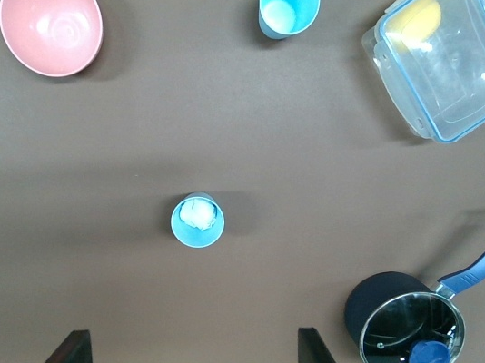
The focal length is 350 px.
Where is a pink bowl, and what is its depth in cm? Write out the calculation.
Position in the image: (50, 24)
Edges: (2, 31), (102, 31)
Apparent span = 102 − 2 = 100 px
Physical span ≈ 13.2 cm
Distance from the camera = focal length × physical span ÷ apparent span = 350 × 13.2 ÷ 100 = 46.2 cm
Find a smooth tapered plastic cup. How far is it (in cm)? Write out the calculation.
Position in the image: (192, 236)
Edges: (179, 240), (216, 203)
Apparent span = √((216 − 179)² + (240 − 203)²) = 52 px
Physical span ≈ 8.2 cm
Distance from the camera = focal length × physical span ÷ apparent span = 350 × 8.2 ÷ 52 = 55.2 cm
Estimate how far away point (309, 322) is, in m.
0.643
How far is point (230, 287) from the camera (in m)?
0.623
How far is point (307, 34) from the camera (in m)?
0.523
